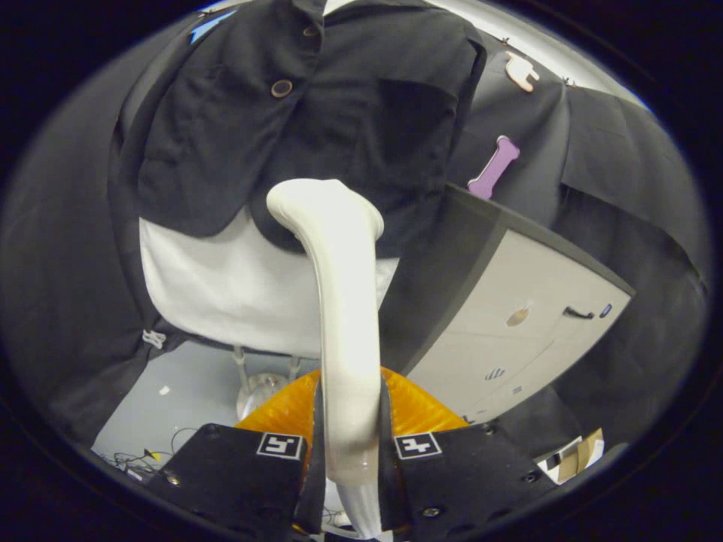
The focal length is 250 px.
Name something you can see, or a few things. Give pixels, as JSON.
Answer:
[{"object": "grey floor", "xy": [198, 376]}]

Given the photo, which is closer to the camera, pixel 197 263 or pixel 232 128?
pixel 232 128

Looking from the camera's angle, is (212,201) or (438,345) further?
(438,345)

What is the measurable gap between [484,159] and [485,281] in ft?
2.265

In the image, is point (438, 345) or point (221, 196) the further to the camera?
point (438, 345)

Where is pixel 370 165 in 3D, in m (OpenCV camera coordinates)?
(0.009, -0.118, 0.222)

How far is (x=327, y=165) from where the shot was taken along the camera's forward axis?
21.8cm

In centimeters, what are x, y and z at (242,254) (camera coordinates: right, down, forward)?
(-12.8, -2.1, 24.4)

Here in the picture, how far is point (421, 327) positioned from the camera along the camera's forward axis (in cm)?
27.4

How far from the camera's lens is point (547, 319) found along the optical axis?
0.269 m

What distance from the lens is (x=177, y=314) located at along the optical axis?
10.47 inches

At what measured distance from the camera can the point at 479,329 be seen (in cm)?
25.8

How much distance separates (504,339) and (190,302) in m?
0.416

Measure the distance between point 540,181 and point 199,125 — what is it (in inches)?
40.78

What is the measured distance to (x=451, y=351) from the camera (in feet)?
0.900

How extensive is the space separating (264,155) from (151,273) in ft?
0.736

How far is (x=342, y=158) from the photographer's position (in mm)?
217

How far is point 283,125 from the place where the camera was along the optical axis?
189mm
